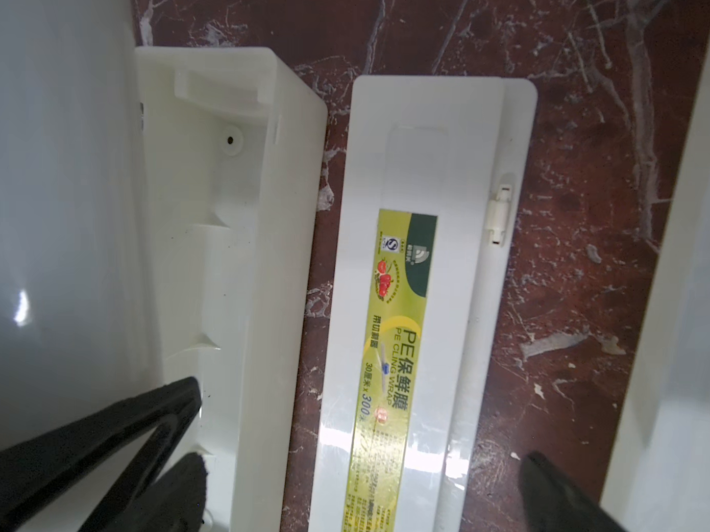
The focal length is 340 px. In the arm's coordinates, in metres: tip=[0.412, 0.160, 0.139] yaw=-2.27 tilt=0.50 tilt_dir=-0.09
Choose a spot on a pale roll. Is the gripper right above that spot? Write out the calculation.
Pale roll: at (32, 198)
Spot straight below the gripper: (414, 365)
Offset right in the image ≈ -0.084 m
Offset up in the image ≈ 0.069 m
Image right, in the arm's axes = (cos(yaw), sin(yaw)) = (cos(-2.27), sin(-2.27)) = (-0.644, -0.765)
Image up, in the arm's axes = (-sin(yaw), cos(yaw)) = (0.765, -0.644)
Move = offset right · image right + offset up · image up = -0.084 · (-0.644, -0.765) + 0.069 · (0.765, -0.644) = (0.107, 0.020) m
New position = tip + move = (0.412, 0.160) + (0.107, 0.020) = (0.519, 0.180) m
Length of the move = √(0.107² + 0.020²) = 0.109 m
Lined up (within 0.02 m)? 0.109 ≥ 0.02, so no
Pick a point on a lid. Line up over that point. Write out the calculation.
Lid: at (413, 312)
Spot straight below the gripper: (414, 365)
Offset right in the image ≈ -0.001 m
Offset up in the image ≈ 0.027 m
Image right, in the arm's axes = (cos(yaw), sin(yaw)) = (cos(-2.27), sin(-2.27)) = (-0.644, -0.765)
Image up, in the arm's axes = (-sin(yaw), cos(yaw)) = (0.765, -0.644)
Move = offset right · image right + offset up · image up = -0.001 · (-0.644, -0.765) + 0.027 · (0.765, -0.644) = (0.021, -0.017) m
New position = tip + move = (0.412, 0.160) + (0.021, -0.017) = (0.433, 0.143) m
Length of the move = √(0.021² + (-0.017)²) = 0.027 m
Lined up to begin with (within 0.02 m)? 0.027 ≥ 0.02, so no
